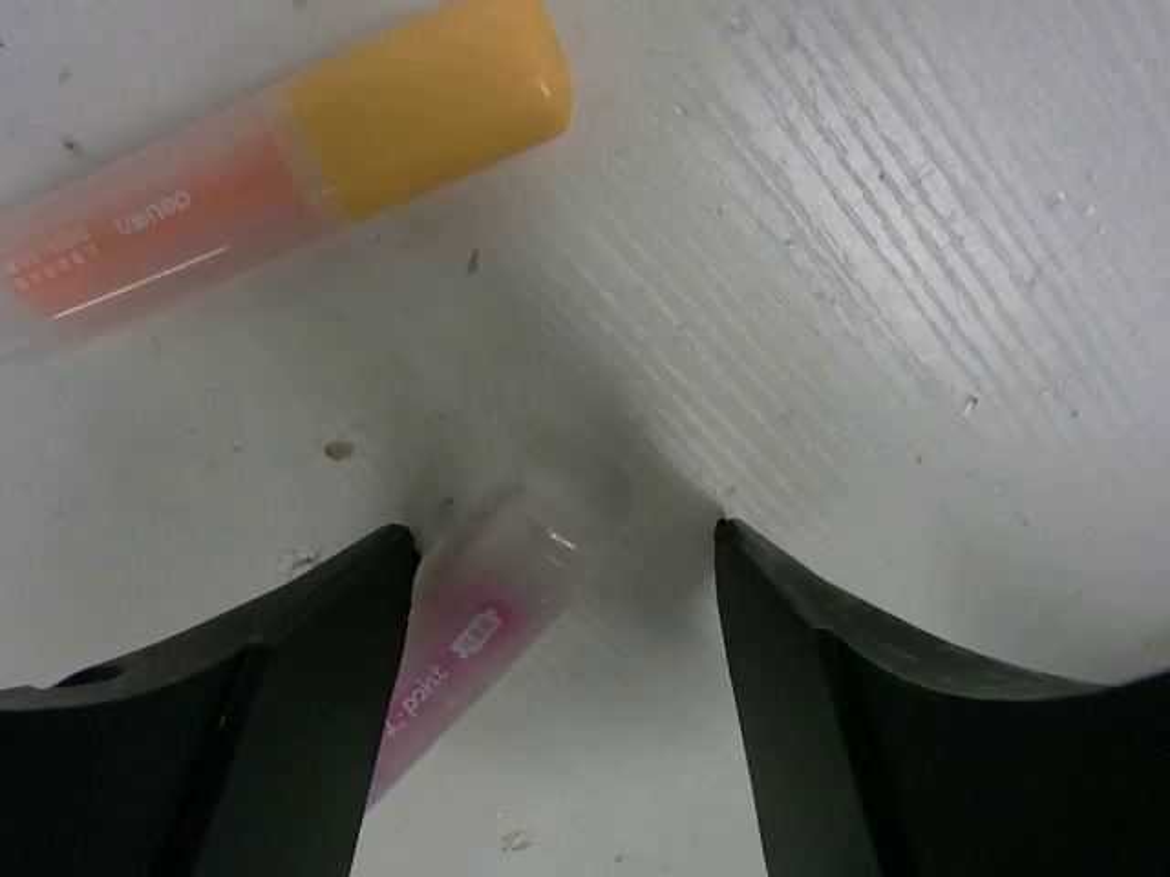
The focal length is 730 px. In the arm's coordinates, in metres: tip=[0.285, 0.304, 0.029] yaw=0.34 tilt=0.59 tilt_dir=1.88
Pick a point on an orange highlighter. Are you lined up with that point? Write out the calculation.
Orange highlighter: at (452, 92)
Spot straight below the gripper: (563, 537)
Offset right in the image ≈ -0.014 m
Offset up in the image ≈ 0.081 m
Image right, in the arm's axes = (cos(yaw), sin(yaw)) = (cos(0.34), sin(0.34)) = (0.943, 0.333)
Image up, in the arm's axes = (-sin(yaw), cos(yaw)) = (-0.333, 0.943)
Move = offset right · image right + offset up · image up = -0.014 · (0.943, 0.333) + 0.081 · (-0.333, 0.943) = (-0.040, 0.072) m
Goal = tip + move = (0.285, 0.304) + (-0.040, 0.072) = (0.245, 0.376) m
Distance to move = √((-0.040)² + 0.072²) = 0.082 m
Lined up (within 0.02 m)? 0.082 ≥ 0.02, so no
